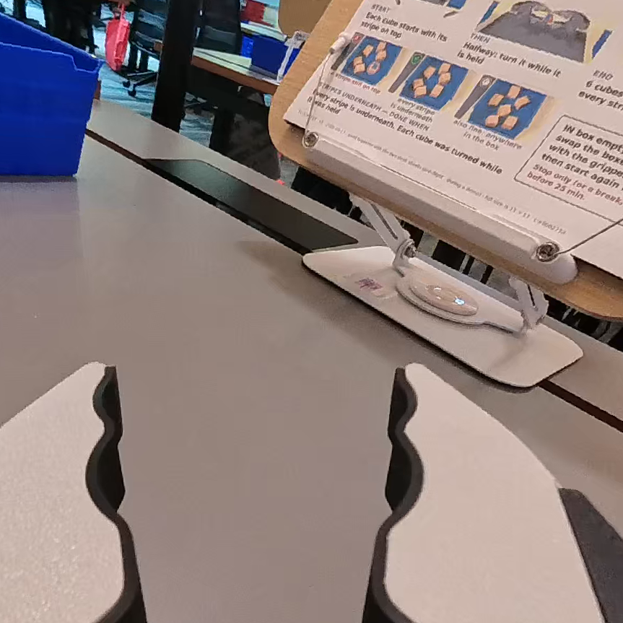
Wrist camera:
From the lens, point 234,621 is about 18.6 centimeters away.
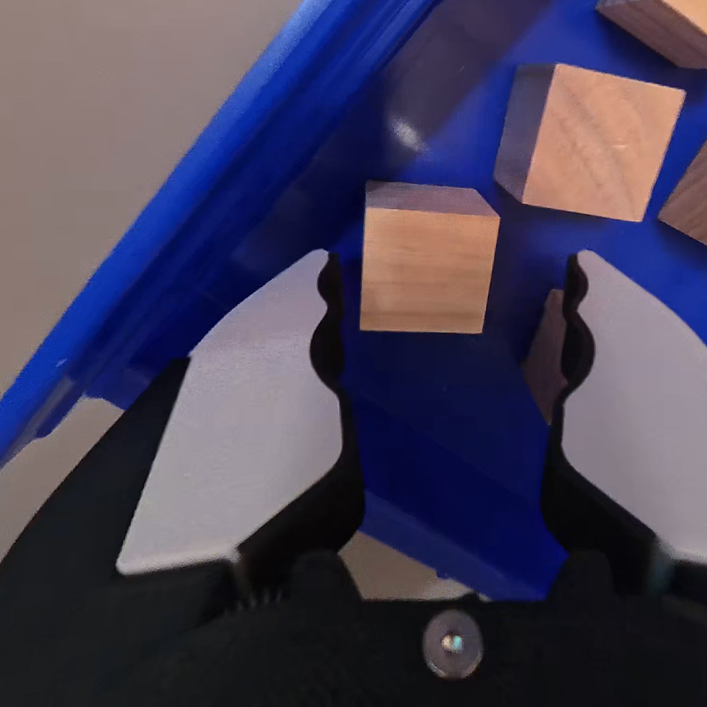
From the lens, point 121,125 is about 17.1 centimeters away.
